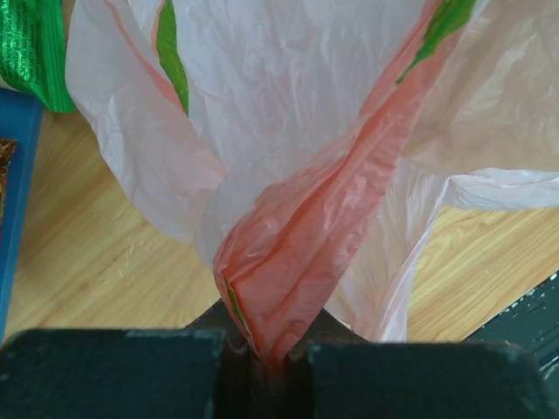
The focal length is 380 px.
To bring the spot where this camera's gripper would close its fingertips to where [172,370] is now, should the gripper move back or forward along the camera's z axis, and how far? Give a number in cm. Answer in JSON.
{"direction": "back", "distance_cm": 11.8}

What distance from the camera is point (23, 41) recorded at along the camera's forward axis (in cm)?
21.2

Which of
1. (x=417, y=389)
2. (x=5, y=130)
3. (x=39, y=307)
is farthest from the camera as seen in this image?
(x=39, y=307)

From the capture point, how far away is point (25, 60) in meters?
0.214

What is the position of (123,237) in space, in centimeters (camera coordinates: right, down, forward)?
(-13.5, 2.5, 32.3)

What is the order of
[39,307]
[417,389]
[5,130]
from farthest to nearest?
1. [39,307]
2. [5,130]
3. [417,389]

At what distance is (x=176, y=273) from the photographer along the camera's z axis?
0.327 meters

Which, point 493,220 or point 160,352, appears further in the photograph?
point 493,220

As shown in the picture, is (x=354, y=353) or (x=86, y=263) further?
(x=86, y=263)

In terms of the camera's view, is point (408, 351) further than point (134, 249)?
No

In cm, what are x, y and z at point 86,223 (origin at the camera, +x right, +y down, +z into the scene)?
(-16.6, 1.2, 32.1)

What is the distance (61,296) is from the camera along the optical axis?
1.077 ft

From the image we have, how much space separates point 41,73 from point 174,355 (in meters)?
0.249

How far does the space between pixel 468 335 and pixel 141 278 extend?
29.3 cm

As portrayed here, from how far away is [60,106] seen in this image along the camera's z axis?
230 millimetres

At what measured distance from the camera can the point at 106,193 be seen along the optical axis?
31.8cm

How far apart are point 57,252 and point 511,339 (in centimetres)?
40.7

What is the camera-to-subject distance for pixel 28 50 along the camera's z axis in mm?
214

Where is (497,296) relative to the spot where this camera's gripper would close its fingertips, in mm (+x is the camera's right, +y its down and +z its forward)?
(194, 57, 181)

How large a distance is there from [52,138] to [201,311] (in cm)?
19.4

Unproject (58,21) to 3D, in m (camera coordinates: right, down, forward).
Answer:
(-0.140, -0.119, 0.235)

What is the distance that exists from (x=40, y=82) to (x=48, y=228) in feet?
0.486

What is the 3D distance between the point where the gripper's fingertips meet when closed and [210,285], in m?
0.194

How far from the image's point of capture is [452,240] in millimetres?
324

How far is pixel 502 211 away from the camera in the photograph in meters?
0.322

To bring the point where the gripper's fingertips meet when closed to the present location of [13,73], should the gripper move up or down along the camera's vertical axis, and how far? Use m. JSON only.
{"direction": "up", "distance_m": 0.098}

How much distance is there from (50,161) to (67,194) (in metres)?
0.031
